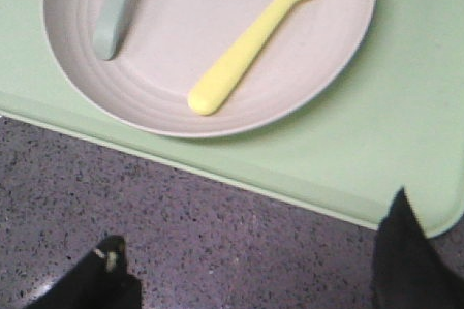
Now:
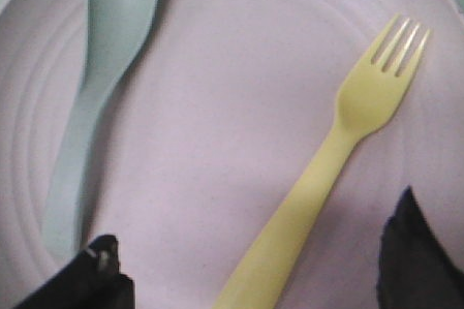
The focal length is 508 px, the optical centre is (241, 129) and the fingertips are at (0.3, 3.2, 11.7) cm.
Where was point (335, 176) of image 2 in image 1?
[278, 20]
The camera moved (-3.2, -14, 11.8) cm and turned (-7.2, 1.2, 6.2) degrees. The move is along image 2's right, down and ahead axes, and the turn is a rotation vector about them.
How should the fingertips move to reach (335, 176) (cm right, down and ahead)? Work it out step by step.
Same point in image 1: (278, 20)
Lens distortion: small
With the camera's turn undone = (278, 20) rotated by (7.2, -1.2, -6.2) degrees = (253, -52)
Parallax in y = -52 − 176 = -228 px
Pixels from centre = -52 − 129 = -181 px
Depth = (focal length × move down − pixels from centre × move ahead) ÷ parallax = (508 × (-14) − (-181) × 11.8) ÷ (-228) = (-7112 − (-2135.8)) ÷ (-228) = -4976.2 ÷ (-228) = 21.8 cm
Right of the camera = (x − centre x) × depth ÷ focal length = (335 − 241) × 21.8 ÷ 508 = 4.0 cm
Down from the camera = (y − centre y) × depth ÷ focal length = (176 − 129) × 21.8 ÷ 508 = 2.0 cm
Offset = (right, down, depth) − fingertips = (4.0, 2.0, 21.8) − (0.3, 3.2, 11.7) = (3.7, -1.2, 10.1) cm
Between the fingers? no
